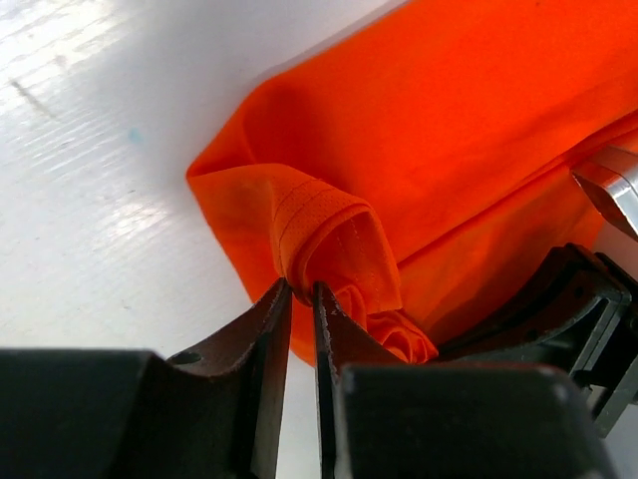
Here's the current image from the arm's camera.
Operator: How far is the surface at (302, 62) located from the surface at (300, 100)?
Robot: 0.6 in
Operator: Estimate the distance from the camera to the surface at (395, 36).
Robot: 6.3 in
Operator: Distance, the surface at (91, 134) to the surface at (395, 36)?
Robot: 4.9 in
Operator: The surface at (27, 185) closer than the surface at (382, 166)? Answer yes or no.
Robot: yes
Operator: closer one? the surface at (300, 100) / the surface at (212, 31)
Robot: the surface at (212, 31)
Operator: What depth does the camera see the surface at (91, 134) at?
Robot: 5.6 in
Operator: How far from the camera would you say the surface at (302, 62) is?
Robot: 6.0 in
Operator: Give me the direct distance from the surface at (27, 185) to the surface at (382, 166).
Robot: 5.8 in
